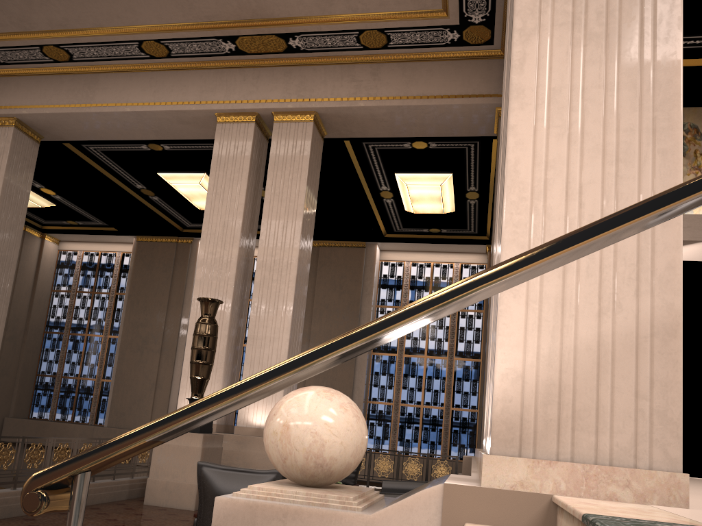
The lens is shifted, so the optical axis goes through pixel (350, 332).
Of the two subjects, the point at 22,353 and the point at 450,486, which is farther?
the point at 22,353

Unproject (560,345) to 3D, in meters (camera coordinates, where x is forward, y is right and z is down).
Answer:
(2.42, 0.84, 0.05)

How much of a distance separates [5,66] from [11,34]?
1063 mm

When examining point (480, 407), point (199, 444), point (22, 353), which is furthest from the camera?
point (22, 353)

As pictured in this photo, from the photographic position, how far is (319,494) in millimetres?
2573

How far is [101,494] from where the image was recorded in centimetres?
747

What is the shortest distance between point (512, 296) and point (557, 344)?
0.86 ft

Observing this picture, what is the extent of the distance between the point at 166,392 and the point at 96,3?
1030 centimetres

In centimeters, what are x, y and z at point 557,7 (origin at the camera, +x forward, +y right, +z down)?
(267, 91, -144)

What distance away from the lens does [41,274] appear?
18579 mm

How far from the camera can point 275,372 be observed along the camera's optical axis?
192 centimetres

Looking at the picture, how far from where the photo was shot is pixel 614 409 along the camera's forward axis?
2326 millimetres

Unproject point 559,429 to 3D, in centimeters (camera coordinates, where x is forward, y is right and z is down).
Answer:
(236, 81, 38)

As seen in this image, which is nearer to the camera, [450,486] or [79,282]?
[450,486]

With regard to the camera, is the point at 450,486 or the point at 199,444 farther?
the point at 199,444

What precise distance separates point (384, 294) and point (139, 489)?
9950mm

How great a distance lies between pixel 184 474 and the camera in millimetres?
7695

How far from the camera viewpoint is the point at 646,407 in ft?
7.56

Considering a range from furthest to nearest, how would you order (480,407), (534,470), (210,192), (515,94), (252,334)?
(480,407), (210,192), (252,334), (515,94), (534,470)

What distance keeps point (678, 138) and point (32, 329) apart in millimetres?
19330

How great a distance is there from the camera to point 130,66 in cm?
1074

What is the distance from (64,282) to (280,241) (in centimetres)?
1214

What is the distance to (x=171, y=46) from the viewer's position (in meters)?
10.1
